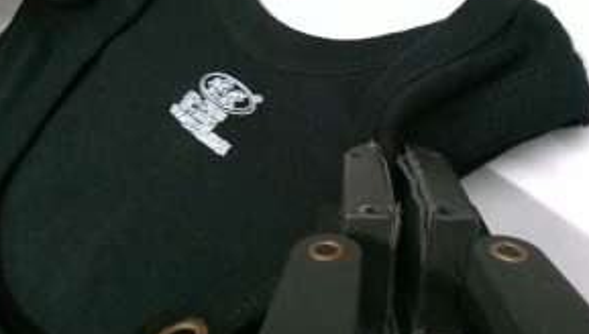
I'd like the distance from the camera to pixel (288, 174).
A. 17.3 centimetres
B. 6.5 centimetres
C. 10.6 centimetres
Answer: C. 10.6 centimetres
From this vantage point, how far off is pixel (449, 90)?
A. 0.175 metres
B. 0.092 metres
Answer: B. 0.092 metres
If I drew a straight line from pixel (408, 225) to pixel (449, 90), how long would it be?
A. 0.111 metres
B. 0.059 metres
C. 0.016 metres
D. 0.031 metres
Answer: D. 0.031 metres
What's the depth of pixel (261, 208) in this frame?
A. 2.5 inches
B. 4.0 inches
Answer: B. 4.0 inches
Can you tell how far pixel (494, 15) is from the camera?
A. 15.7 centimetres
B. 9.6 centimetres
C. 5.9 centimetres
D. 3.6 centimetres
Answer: B. 9.6 centimetres
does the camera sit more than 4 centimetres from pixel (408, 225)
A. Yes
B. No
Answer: A. Yes
